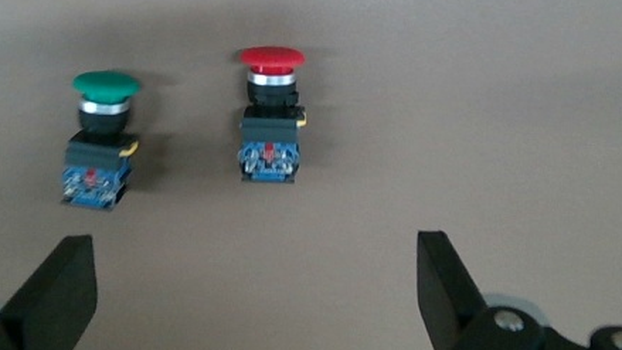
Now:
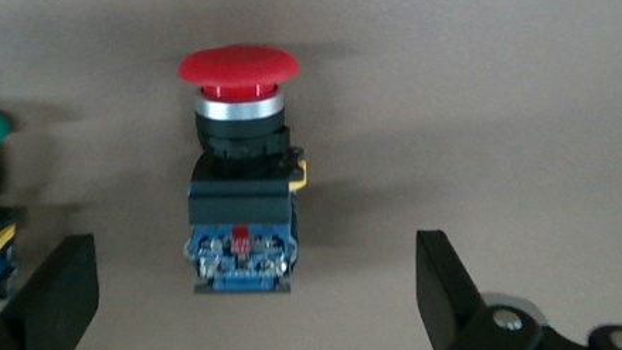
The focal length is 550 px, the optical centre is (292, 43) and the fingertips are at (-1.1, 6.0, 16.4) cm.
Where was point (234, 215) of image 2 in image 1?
[266, 137]
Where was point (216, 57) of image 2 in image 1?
[259, 51]
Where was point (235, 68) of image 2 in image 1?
[270, 57]
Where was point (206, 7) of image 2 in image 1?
[254, 22]
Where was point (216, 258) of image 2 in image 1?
[254, 161]
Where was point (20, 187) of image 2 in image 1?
[140, 122]
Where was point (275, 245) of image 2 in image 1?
[287, 155]
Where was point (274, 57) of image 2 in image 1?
[292, 53]
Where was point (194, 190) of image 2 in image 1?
[244, 123]
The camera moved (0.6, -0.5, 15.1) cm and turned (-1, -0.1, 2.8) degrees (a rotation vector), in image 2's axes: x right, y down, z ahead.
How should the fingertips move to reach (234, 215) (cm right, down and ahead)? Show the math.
In image 1: (266, 137)
Lens distortion: small
With the camera's turn undone = (266, 137) rotated by (1, 0.1, -2.8) degrees = (271, 128)
Parallax in y = 128 − 215 = -87 px
Pixels from centre = 128 − 43 = 85 px
Depth = (focal length × move down − pixels from centre × move ahead) ÷ parallax = (550 × (-0.5) − 85 × 15.1) ÷ (-87) = (-275 − 1283.5) ÷ (-87) = -1558.5 ÷ (-87) = 17.9 cm
Right of the camera = (x − centre x) × depth ÷ focal length = (234 − 292) × 17.9 ÷ 550 = -1.9 cm
Down from the camera = (y − centre y) × depth ÷ focal length = (215 − 43) × 17.9 ÷ 550 = 5.6 cm
From the fingertips = (right, down, depth) − fingertips = (-1.9, 5.6, 17.9) − (-1.1, 6.0, 16.4) = (-0.8, -0.4, 1.5) cm
Between the fingers? no
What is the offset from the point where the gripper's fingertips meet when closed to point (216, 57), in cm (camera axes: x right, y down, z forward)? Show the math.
In image 1: (259, 51)
Lens distortion: small
With the camera's turn undone = (259, 51) rotated by (1, 0.1, -2.8) degrees = (260, 43)
Parallax in x = 260 − 216 = 44 px
Pixels from centre = 260 − 292 = -32 px
Depth = (focal length × move right − pixels from centre × move ahead) ÷ parallax = (550 × 0.6 − (-32) × 15.1) ÷ 44 = (330 − (-483.2)) ÷ 44 = 813.2 ÷ 44 = 18.5 cm
Right of the camera = (x − centre x) × depth ÷ focal length = (216 − 292) × 18.5 ÷ 550 = -2.6 cm
Down from the camera = (y − centre y) × depth ÷ focal length = (57 − 43) × 18.5 ÷ 550 = 0.5 cm
From the fingertips = (right, down, depth) − fingertips = (-2.6, 0.5, 18.5) − (-1.1, 6.0, 16.4) = (-1.5, -5.5, 2.1) cm
Between the fingers? no
